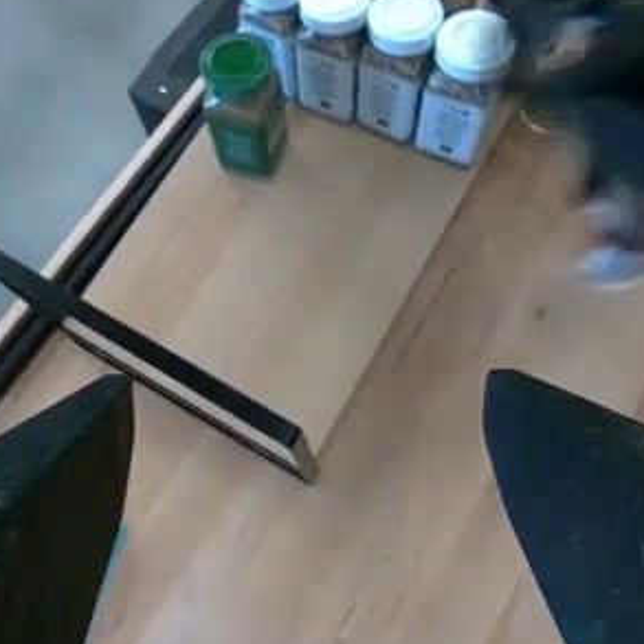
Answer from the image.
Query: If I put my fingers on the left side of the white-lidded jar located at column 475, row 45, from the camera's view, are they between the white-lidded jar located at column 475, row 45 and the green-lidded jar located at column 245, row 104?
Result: yes
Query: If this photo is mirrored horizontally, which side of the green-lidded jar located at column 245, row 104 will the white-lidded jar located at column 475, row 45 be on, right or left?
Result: left
